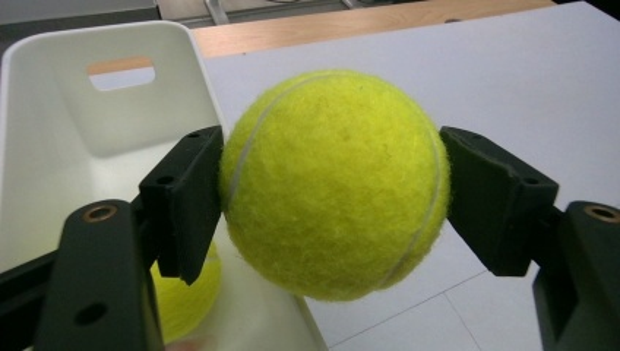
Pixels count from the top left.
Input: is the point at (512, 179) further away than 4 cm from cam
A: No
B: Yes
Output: B
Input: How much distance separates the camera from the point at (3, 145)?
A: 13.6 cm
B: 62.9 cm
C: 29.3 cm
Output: A
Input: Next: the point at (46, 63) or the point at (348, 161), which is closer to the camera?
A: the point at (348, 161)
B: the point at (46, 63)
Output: A
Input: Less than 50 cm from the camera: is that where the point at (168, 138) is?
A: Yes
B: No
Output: A
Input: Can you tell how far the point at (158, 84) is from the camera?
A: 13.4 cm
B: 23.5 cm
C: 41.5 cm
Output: B
